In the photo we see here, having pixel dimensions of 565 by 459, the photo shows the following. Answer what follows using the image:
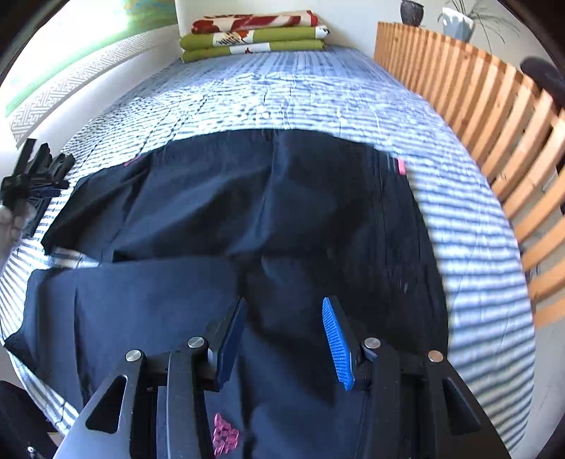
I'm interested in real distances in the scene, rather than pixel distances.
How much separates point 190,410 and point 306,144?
1.015 ft

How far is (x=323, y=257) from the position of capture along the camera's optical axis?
0.200 meters

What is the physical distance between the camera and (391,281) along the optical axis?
192 mm

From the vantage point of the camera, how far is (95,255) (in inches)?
9.08

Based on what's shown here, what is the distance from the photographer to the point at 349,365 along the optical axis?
0.219 feet

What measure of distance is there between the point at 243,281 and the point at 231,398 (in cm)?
10.2

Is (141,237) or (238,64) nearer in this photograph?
(141,237)

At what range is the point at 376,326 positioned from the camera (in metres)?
0.170

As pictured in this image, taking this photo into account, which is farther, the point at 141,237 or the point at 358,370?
the point at 141,237

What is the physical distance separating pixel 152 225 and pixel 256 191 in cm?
13.8

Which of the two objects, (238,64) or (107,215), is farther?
(238,64)

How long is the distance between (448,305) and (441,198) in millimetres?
164

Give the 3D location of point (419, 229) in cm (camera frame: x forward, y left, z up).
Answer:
(22.4, -16.3, 1.9)

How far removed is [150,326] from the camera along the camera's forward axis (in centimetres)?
15.7

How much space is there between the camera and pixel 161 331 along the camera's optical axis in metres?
0.156

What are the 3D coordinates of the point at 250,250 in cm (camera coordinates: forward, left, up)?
(20.2, 3.1, -0.5)

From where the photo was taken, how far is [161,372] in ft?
0.195

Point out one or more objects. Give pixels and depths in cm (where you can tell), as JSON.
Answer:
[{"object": "blue-and-white striped bedspread", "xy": [290, 92], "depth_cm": 43.4}, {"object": "wooden slatted rail", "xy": [495, 124]}]
